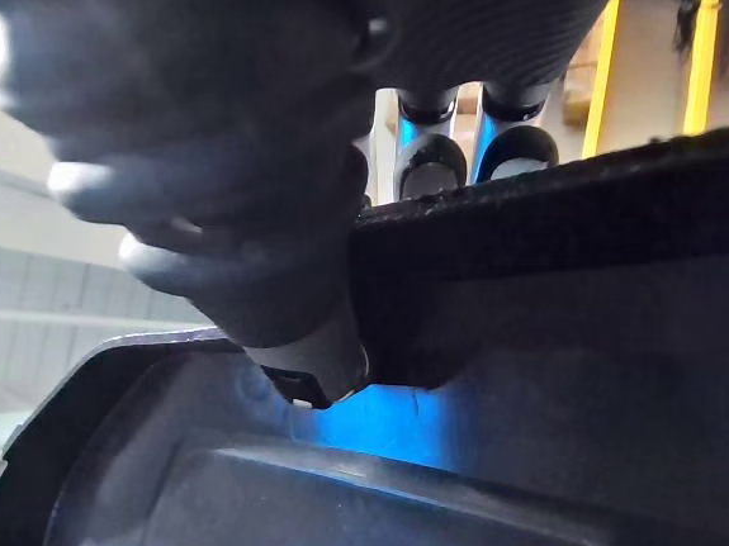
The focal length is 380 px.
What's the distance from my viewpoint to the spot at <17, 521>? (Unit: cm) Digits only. 20.5
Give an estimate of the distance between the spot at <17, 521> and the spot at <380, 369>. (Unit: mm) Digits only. 248
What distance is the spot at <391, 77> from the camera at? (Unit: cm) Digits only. 7.1
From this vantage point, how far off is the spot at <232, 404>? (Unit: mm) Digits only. 154
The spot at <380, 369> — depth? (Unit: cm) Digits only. 11.8
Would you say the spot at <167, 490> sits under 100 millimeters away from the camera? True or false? False.
